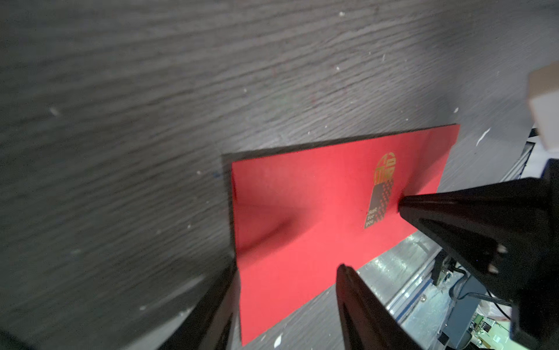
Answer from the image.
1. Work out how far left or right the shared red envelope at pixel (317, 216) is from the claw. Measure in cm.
right: 2.0
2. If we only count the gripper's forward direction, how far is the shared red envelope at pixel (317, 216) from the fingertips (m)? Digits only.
0.028
